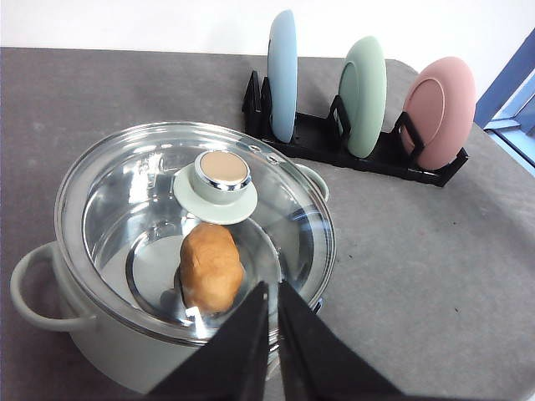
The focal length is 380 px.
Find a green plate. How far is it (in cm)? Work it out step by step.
Position in the image: (363, 79)
Edge pixels: (359, 156), (365, 38)
Apparent size = sqrt((365 - 359)**2 + (156 - 38)**2) = 118 px
True size ~ 19.0 cm
Distance from the camera = focal length * true size / apparent size = 380 * 19.0 / 118 = 61.2 cm
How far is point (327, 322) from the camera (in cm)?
46.8
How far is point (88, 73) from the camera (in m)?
0.65
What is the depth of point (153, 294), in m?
0.40
